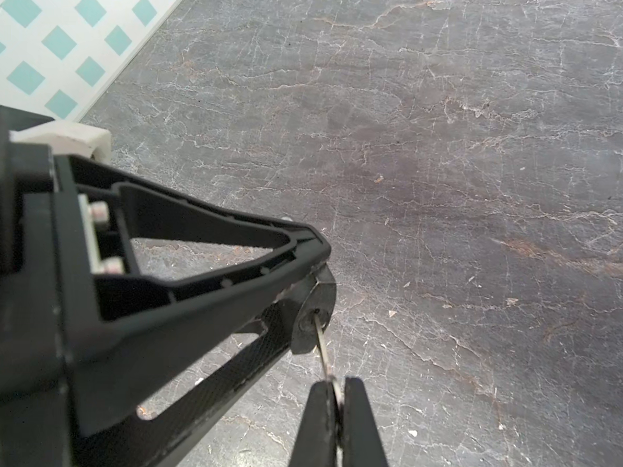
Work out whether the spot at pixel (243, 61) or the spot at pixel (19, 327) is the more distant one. My answer is the spot at pixel (243, 61).
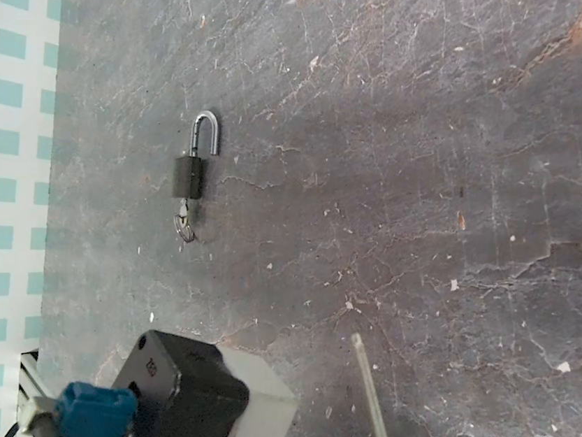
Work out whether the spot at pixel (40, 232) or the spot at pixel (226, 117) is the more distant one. My answer is the spot at pixel (40, 232).
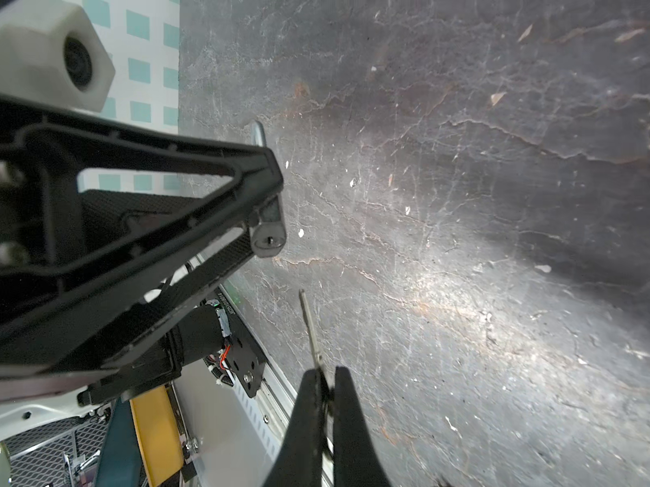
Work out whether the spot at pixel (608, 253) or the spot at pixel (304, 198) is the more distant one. My answer is the spot at pixel (304, 198).
